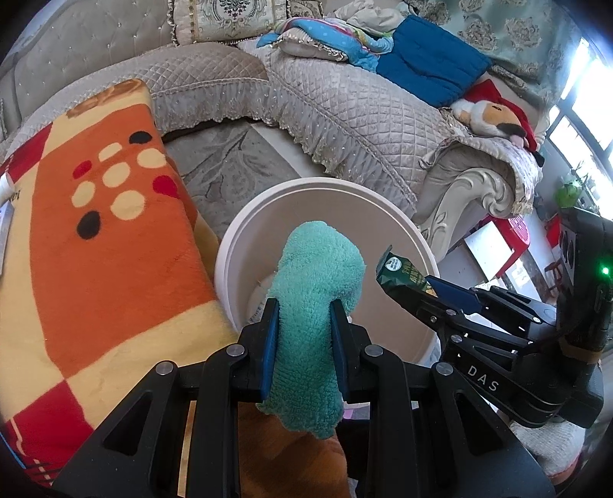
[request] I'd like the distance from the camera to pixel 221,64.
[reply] Roughly 70.3 cm
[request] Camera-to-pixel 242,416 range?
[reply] Roughly 10.2 cm
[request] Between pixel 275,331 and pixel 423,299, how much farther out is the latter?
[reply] Roughly 5.1 cm
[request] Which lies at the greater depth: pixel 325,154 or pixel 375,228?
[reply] Pixel 325,154
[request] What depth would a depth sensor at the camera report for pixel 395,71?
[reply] Roughly 68.8 cm
